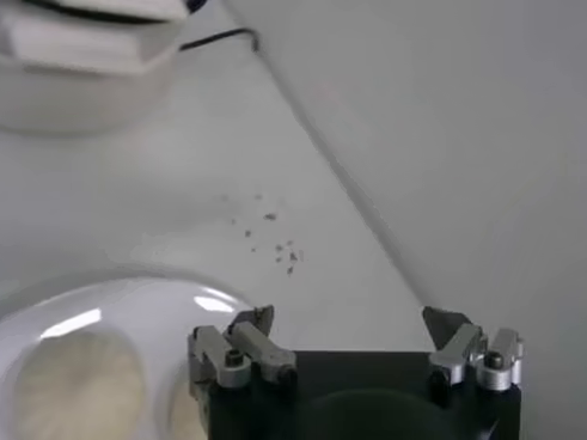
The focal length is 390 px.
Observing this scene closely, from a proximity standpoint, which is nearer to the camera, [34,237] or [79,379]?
[79,379]

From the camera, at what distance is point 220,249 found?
412mm

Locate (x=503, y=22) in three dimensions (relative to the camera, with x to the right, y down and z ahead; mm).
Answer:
(222, -209, 391)

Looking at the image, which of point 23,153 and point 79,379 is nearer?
point 79,379

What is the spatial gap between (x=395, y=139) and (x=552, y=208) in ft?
0.71

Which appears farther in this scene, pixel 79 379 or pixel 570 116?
pixel 570 116

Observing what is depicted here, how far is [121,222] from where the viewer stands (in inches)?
14.85

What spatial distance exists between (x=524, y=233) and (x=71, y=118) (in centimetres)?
50.2

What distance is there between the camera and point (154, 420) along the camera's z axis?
31.0cm

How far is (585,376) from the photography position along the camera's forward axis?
0.43 metres

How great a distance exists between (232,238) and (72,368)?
0.595 feet

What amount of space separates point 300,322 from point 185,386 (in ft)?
0.43

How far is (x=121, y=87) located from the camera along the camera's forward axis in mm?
426

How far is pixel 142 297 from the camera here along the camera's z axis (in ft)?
1.10

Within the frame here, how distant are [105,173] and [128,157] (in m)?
0.03

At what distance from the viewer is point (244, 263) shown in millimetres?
416

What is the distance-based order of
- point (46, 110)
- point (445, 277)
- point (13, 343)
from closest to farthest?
point (13, 343) < point (46, 110) < point (445, 277)

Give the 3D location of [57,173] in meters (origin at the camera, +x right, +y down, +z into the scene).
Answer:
(-0.210, -0.041, 0.371)

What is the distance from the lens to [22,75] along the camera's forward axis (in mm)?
371

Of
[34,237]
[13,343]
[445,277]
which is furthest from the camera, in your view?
[445,277]

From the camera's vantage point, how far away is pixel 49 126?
38.9 centimetres

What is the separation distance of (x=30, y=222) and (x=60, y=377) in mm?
130

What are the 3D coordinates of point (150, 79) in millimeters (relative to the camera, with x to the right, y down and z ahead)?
(-159, -157, 455)
